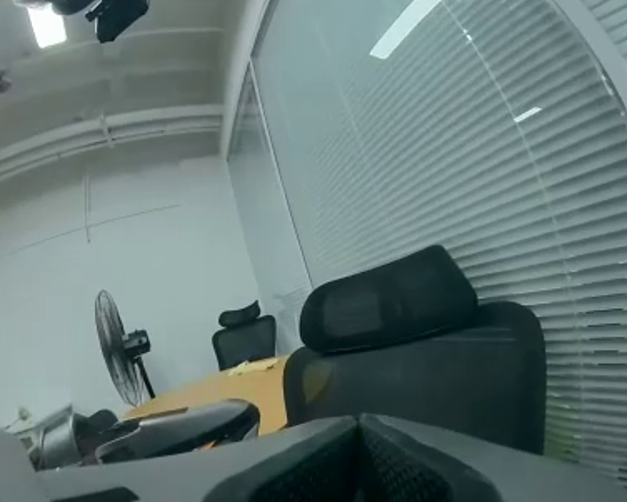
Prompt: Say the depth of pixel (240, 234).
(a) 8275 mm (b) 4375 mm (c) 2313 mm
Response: (c) 2313 mm

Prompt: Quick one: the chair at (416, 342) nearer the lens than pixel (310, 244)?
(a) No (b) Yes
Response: (b) Yes

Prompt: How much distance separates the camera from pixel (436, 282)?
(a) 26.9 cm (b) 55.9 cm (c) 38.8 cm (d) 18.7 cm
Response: (c) 38.8 cm

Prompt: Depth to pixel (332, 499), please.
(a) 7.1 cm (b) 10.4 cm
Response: (a) 7.1 cm

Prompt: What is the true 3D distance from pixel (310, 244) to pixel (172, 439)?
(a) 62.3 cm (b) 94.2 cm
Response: (b) 94.2 cm

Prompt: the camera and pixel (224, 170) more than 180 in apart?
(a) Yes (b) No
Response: (b) No

